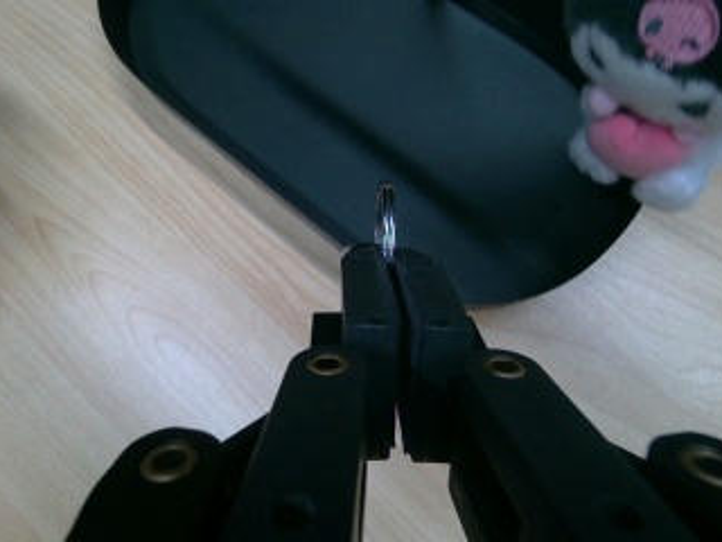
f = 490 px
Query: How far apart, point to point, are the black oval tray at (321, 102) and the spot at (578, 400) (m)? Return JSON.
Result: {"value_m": 0.190}
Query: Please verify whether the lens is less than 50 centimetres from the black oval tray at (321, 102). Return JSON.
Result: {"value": true}
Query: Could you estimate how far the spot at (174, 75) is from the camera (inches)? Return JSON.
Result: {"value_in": 10.4}
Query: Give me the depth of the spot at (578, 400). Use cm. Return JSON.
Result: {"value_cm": 22.1}
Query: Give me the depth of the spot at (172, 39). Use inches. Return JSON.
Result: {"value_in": 10.6}
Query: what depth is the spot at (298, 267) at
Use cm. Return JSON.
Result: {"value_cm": 24.2}
